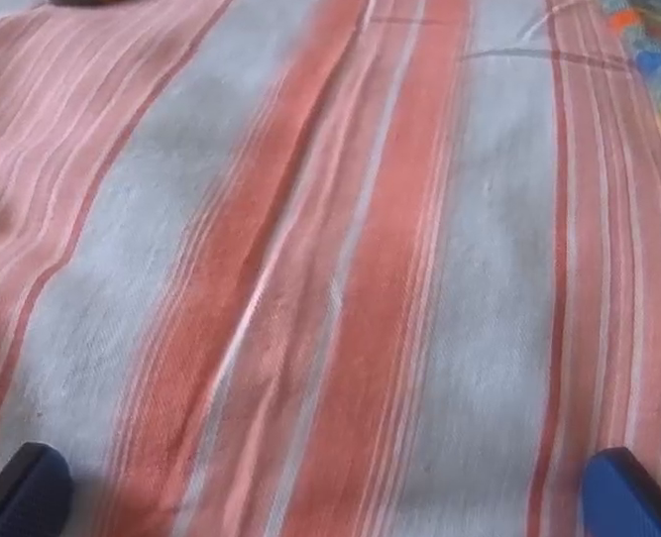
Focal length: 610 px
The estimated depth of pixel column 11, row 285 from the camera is 124 millimetres.
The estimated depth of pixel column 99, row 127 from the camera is 157 millimetres.
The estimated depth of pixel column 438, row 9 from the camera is 204 millimetres.
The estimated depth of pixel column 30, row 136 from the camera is 154 millimetres.
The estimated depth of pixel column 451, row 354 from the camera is 119 millimetres.
